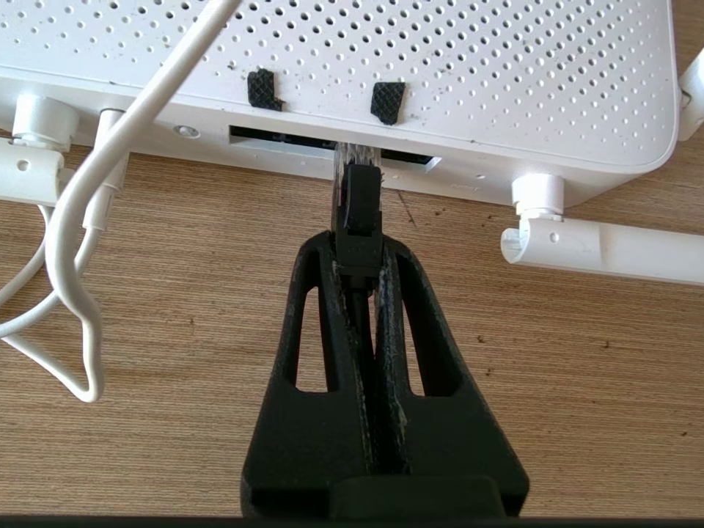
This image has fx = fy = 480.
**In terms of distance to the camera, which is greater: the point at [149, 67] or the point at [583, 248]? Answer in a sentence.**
That would be the point at [583, 248].

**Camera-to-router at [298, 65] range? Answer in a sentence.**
That's 120 mm.

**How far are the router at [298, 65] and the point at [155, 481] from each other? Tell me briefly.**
Around 119 mm.

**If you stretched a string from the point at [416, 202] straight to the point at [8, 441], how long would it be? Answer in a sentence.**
It comes to 141 mm.

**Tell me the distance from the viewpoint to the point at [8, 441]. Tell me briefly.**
Looks like 123 mm.

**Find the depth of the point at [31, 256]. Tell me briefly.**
About 133 mm from the camera.

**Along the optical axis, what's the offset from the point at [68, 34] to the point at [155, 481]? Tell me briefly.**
Something like 20 mm.

